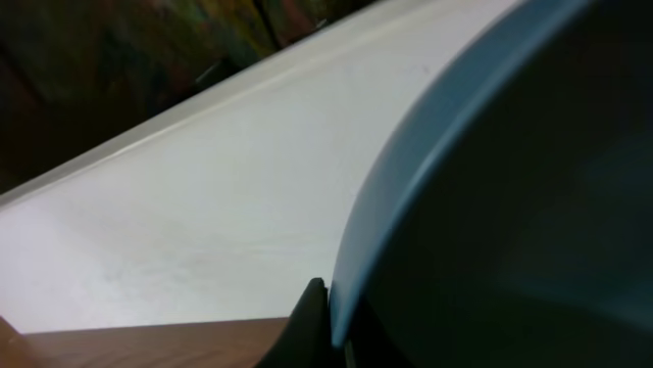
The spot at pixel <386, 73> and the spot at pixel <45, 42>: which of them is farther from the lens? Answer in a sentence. The more distant is the spot at pixel <45, 42>.
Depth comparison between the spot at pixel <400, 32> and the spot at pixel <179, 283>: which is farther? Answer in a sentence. The spot at pixel <179, 283> is the farther one.
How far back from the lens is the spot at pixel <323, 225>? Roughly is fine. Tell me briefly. 0.44 m from the camera.
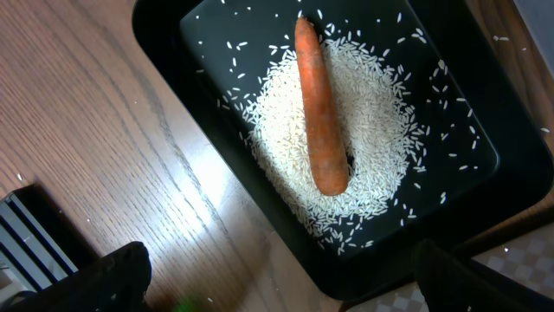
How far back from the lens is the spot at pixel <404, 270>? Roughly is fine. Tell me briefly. 0.22 m from the camera.
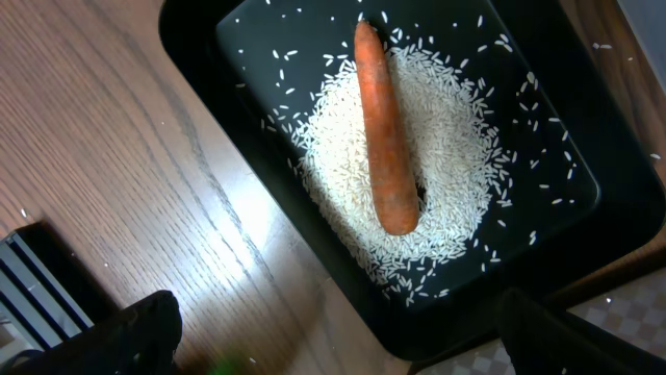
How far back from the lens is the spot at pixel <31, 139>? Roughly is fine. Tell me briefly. 0.26 m from the camera.
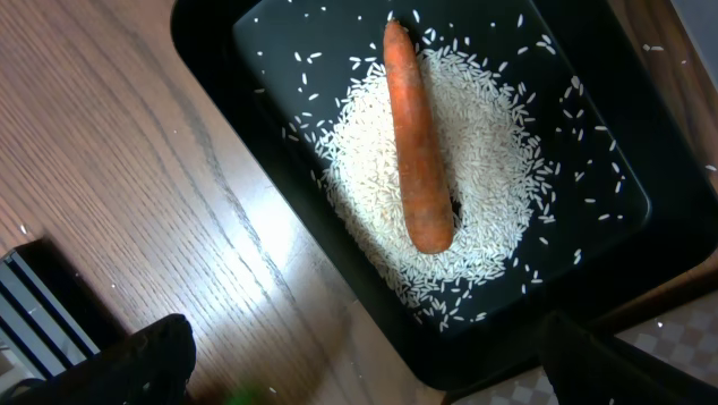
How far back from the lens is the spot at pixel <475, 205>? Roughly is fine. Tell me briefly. 0.23 m from the camera.
